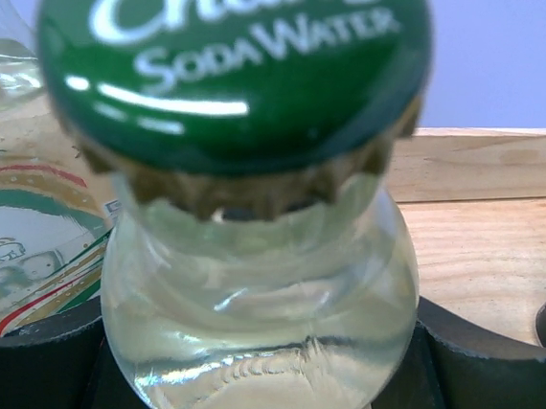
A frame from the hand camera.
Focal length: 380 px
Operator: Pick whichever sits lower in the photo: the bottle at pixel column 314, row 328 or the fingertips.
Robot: The bottle at pixel column 314, row 328.
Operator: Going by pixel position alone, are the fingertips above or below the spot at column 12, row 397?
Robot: Above.
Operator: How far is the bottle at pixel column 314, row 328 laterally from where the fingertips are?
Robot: 1.2 centimetres to the right.
